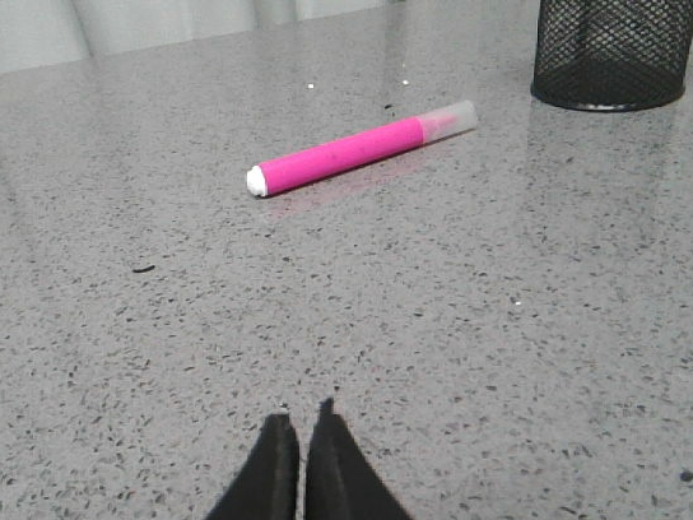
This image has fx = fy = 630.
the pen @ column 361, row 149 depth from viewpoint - 31.8 cm
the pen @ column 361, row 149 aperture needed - 1.6 cm
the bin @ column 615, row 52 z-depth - 33.2 cm
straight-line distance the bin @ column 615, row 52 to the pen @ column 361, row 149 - 14.5 cm
